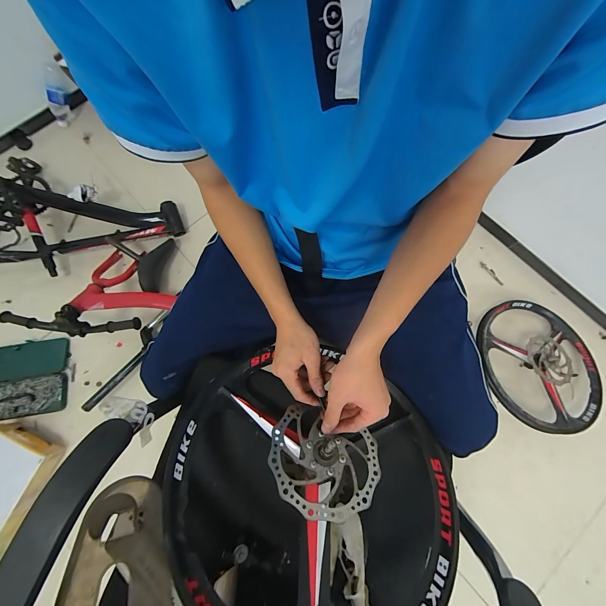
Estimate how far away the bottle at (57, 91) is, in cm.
112.2
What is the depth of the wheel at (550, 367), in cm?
89.0
